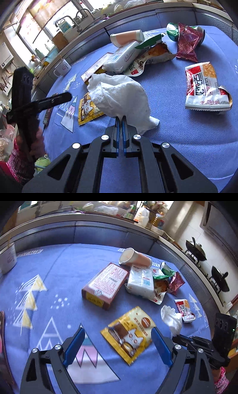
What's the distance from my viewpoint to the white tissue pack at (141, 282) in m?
The depth is 0.197 metres.
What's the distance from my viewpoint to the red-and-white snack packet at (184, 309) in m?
The depth is 0.248 metres.
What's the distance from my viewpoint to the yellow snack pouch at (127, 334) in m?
The depth is 0.154 metres.
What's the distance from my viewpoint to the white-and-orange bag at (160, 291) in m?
The depth is 0.240 metres.
